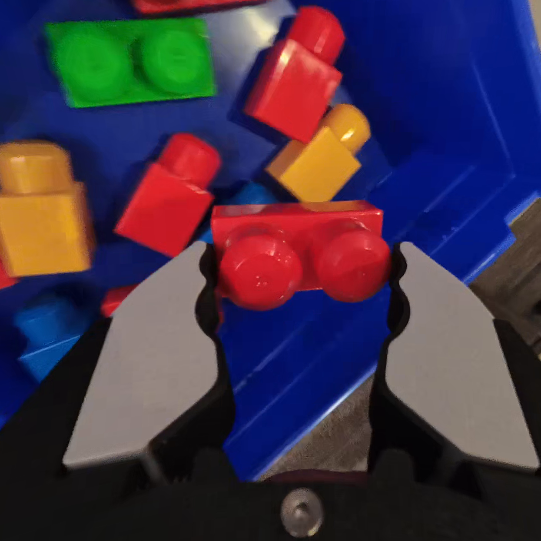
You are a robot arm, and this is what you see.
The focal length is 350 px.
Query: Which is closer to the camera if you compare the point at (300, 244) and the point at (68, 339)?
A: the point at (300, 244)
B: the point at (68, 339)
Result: A: the point at (300, 244)
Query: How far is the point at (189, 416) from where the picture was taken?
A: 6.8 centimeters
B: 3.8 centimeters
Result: A: 6.8 centimeters
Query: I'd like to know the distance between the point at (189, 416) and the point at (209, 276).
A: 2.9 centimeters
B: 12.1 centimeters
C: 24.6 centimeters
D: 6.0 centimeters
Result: D: 6.0 centimeters
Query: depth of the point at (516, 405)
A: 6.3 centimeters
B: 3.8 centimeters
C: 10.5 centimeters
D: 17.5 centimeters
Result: A: 6.3 centimeters
